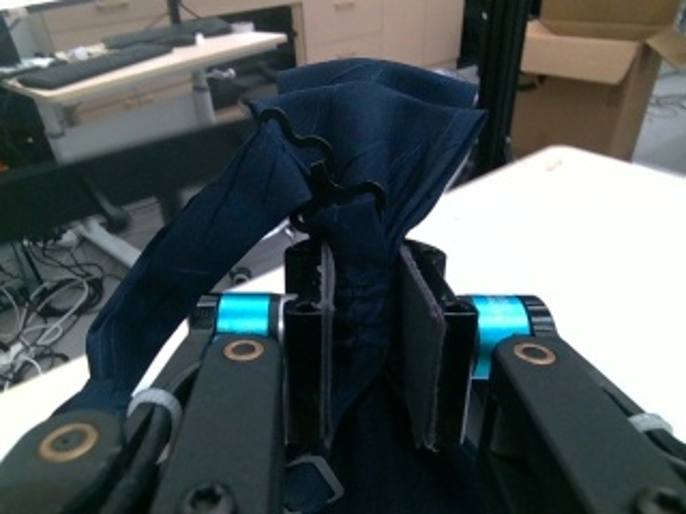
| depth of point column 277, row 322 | 0.077 meters |
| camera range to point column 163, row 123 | 1.753 meters |
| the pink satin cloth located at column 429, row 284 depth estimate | No pink satin cloth visible |
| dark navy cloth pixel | column 365, row 138 |
